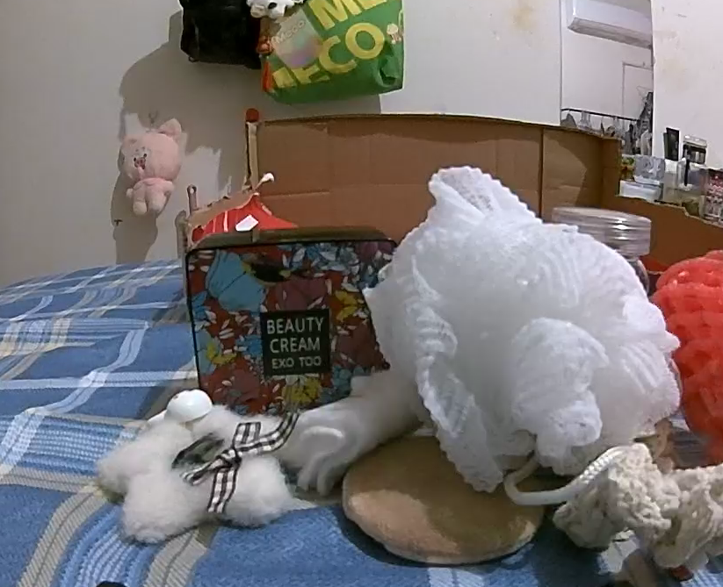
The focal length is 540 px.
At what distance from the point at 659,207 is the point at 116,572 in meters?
0.468

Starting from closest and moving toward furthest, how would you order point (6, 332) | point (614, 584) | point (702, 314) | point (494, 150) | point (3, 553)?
point (614, 584) → point (3, 553) → point (702, 314) → point (6, 332) → point (494, 150)

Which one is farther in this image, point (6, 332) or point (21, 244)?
point (21, 244)

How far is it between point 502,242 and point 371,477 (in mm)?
70

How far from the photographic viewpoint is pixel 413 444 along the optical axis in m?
0.151

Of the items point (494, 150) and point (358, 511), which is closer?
point (358, 511)

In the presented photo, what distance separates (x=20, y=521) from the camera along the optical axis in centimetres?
12.5

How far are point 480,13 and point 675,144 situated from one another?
0.665 meters

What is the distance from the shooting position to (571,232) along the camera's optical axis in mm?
126

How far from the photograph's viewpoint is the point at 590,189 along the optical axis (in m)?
0.532

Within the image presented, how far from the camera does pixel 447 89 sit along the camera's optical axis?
1.381 m

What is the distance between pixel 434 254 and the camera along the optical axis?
13.1 centimetres

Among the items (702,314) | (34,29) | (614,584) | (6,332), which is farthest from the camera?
(34,29)

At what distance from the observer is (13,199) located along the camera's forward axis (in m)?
1.431

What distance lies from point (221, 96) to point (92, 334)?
4.069 ft

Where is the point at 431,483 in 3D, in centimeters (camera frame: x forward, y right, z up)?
(13.6, 1.9, -5.0)

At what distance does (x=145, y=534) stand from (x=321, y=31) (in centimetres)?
124.7

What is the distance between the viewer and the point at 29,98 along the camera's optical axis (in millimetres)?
1360

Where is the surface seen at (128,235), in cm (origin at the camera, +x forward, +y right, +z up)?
(146.7, -66.6, 19.7)

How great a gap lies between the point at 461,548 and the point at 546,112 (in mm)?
1482

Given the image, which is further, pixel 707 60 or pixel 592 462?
pixel 707 60

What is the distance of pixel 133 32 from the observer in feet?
4.355

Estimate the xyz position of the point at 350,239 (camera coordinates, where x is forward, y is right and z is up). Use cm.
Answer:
(17.6, -0.3, 1.8)
